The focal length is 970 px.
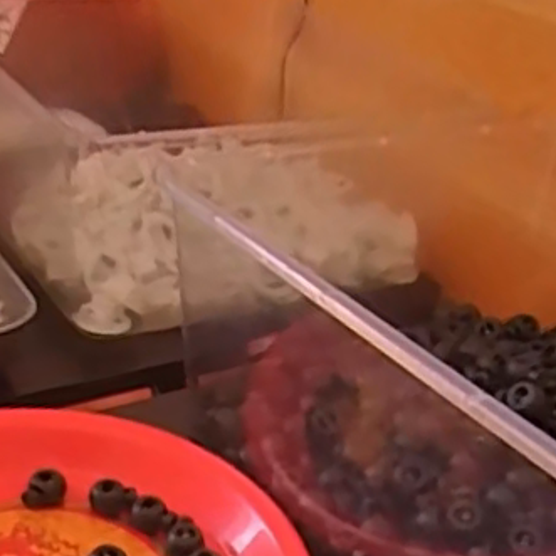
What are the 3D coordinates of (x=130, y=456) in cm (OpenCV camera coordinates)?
(-7.2, 8.6, 45.8)

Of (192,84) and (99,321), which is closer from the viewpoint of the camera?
(99,321)

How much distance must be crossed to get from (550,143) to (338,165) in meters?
0.18

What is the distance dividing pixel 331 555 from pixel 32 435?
0.517ft

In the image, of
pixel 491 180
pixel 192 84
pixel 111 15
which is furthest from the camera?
pixel 192 84

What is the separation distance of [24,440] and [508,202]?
374mm

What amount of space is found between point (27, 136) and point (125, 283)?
0.993 ft

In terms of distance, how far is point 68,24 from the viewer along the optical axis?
2.775 ft

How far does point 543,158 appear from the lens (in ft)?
2.02

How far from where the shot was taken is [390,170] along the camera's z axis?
0.72m

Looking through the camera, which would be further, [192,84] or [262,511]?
[192,84]

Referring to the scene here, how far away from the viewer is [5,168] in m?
0.75

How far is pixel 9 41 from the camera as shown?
90.0cm

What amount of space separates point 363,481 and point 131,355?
194mm

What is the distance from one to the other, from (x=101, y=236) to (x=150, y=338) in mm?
98

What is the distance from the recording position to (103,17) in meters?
0.81

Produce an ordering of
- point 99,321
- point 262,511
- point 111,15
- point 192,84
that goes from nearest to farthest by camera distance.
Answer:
point 262,511
point 99,321
point 111,15
point 192,84

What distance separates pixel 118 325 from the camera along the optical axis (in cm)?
57.3

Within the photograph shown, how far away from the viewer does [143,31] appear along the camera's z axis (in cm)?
84.4

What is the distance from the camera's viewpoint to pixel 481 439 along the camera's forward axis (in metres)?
0.43

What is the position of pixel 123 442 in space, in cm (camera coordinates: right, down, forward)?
(-7.6, 8.0, 46.3)

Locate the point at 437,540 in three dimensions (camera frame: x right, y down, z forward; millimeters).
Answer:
(68, 112, 404)

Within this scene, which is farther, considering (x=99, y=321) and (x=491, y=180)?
(x=491, y=180)
